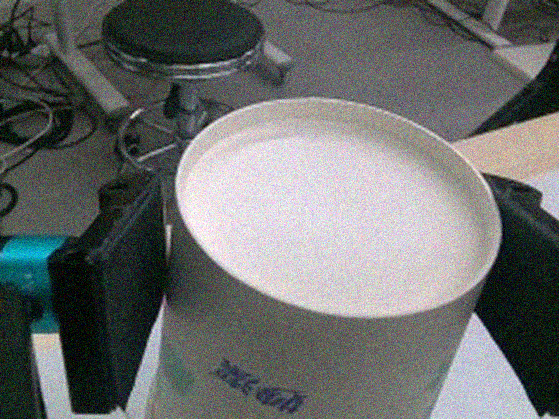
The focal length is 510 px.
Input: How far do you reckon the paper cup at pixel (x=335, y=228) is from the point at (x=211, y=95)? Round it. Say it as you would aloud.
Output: One hundred fifty-seven centimetres
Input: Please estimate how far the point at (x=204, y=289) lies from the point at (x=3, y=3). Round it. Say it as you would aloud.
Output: Two hundred twenty-two centimetres
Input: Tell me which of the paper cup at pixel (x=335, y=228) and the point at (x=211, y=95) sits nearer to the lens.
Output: The paper cup at pixel (x=335, y=228)
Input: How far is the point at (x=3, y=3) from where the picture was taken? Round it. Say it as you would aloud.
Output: One hundred eighty-seven centimetres
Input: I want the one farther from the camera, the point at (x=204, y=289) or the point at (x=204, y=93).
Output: The point at (x=204, y=93)
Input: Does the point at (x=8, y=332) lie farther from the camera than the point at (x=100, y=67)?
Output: No
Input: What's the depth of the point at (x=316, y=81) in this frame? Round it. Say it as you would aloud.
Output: One hundred seventy-one centimetres
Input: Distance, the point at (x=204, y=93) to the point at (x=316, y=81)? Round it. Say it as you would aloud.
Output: Thirty-eight centimetres
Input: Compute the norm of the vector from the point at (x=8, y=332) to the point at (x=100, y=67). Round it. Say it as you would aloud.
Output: One hundred seventy-four centimetres
